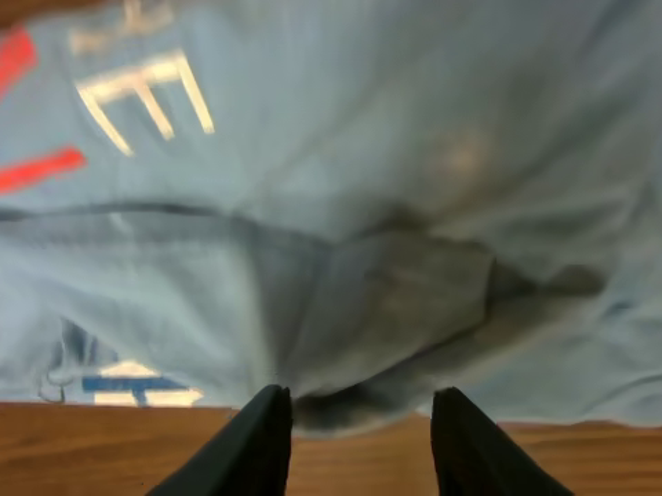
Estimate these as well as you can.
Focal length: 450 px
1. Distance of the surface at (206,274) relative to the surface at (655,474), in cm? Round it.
My estimate is 21 cm.
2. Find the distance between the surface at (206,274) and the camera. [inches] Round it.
Somewhere near 6 in.
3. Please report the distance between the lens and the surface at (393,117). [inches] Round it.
That's 5 in.
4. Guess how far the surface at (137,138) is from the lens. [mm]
Roughly 135 mm.
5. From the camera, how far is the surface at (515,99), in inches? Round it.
5 in or so.
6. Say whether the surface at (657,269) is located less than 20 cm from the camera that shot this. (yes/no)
Yes.
